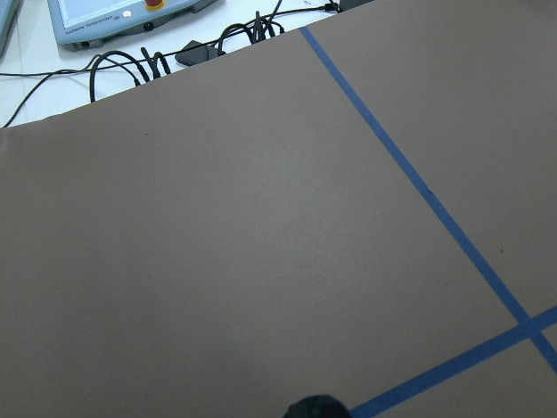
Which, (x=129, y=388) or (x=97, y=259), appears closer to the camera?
(x=129, y=388)

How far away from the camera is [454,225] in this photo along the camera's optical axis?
342 millimetres

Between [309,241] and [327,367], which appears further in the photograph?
[309,241]

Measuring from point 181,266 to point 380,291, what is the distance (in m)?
0.164

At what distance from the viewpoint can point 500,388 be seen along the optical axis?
277 mm

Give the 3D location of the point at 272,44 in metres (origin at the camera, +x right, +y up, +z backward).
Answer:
(-0.007, 0.197, -0.490)

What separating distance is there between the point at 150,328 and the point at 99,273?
7.2 cm

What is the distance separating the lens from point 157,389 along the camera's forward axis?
0.981ft

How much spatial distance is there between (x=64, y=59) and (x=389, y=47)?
1.779ft

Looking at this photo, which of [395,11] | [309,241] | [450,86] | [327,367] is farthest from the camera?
[395,11]

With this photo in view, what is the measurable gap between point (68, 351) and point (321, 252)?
21.4cm

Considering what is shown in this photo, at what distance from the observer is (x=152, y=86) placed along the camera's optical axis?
0.471m

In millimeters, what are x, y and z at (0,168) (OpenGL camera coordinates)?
(-290, 43, -427)

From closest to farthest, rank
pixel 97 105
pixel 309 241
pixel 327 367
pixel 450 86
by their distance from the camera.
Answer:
1. pixel 327 367
2. pixel 309 241
3. pixel 450 86
4. pixel 97 105

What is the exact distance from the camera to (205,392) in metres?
0.294

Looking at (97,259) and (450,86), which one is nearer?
(97,259)

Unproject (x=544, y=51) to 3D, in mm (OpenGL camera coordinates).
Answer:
(285, 169, -438)

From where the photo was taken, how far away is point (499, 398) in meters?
0.273

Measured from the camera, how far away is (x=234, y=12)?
0.711m

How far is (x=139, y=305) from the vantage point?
1.096 feet

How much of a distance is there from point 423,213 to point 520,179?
0.304 feet

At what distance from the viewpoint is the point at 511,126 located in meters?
0.391

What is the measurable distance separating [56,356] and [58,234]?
0.369ft
